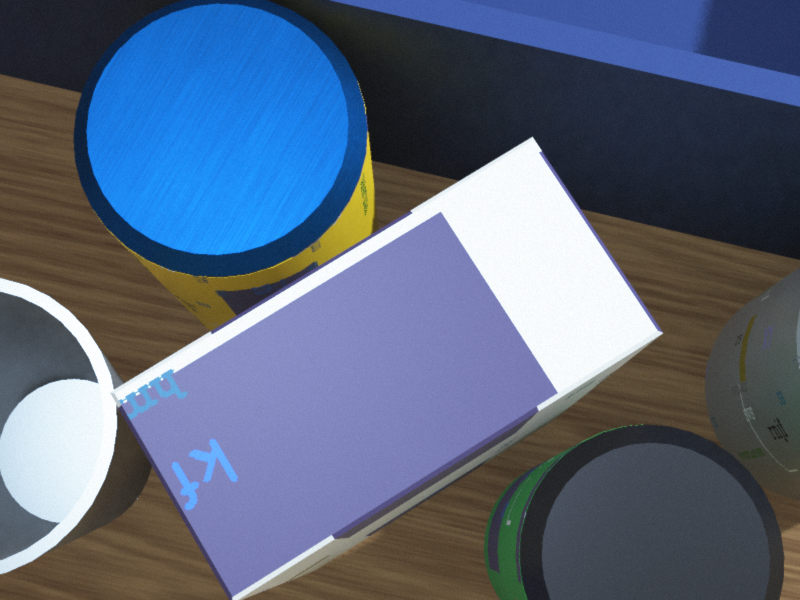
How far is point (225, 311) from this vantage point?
31.9 cm

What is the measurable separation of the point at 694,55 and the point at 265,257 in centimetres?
10.6

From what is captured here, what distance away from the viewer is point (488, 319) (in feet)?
0.689

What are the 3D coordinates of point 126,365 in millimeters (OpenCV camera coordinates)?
(-85, 20, 390)

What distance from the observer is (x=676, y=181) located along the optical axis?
13.73 inches

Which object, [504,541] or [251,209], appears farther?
[504,541]

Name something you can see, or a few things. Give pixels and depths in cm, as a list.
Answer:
- can (226, 151): 27.5 cm

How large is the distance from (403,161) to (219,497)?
20.6 centimetres

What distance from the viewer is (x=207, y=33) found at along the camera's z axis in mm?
280

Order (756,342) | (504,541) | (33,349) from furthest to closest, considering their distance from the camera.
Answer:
(33,349) → (756,342) → (504,541)

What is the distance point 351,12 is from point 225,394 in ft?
0.379

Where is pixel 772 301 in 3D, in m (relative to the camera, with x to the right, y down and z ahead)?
(0.097, 0.000, 0.326)

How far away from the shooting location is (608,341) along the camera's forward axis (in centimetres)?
20.9

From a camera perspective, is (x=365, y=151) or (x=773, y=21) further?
(x=773, y=21)

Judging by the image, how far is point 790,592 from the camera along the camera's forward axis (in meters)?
0.376

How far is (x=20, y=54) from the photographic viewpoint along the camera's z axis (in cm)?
38.1

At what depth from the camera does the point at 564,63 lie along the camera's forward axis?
28.7cm

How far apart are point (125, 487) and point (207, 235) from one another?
0.097m
